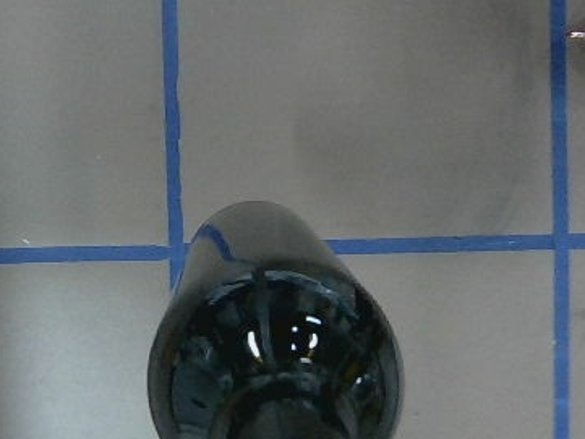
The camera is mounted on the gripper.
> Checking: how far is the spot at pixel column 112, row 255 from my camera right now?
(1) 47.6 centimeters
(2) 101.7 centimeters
1
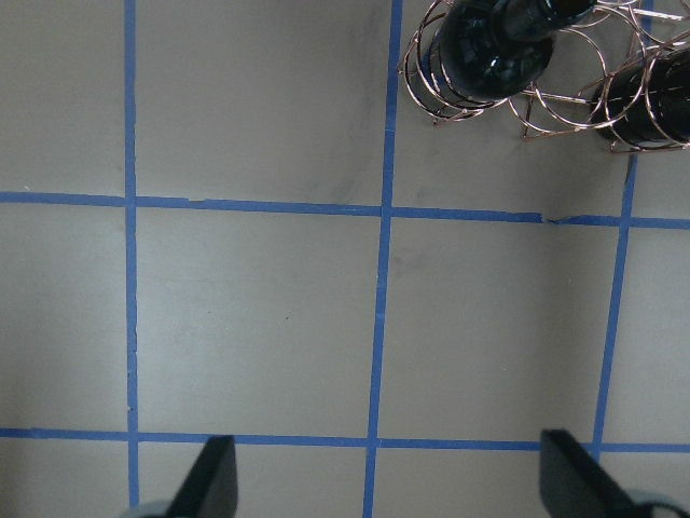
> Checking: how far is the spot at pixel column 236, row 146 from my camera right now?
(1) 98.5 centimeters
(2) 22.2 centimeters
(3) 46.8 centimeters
3
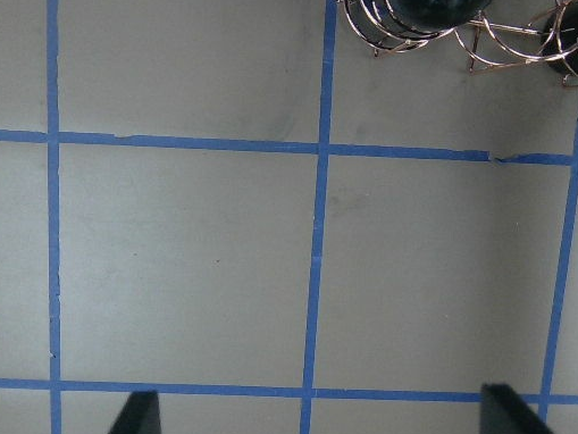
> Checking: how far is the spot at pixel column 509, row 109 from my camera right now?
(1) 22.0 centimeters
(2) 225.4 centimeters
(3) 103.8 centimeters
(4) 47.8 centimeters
4
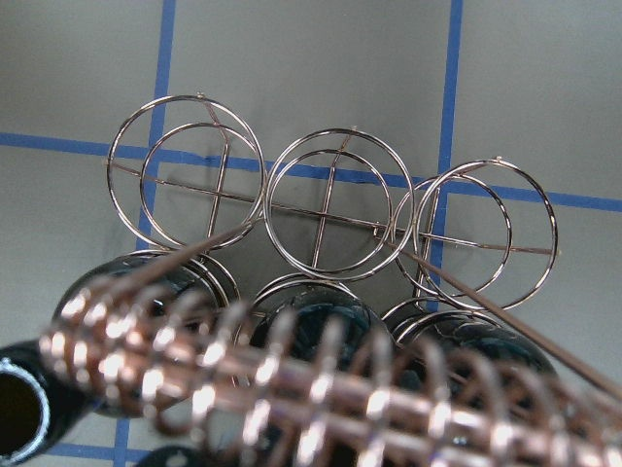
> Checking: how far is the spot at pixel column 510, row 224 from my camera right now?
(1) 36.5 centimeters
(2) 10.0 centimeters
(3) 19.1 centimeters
1
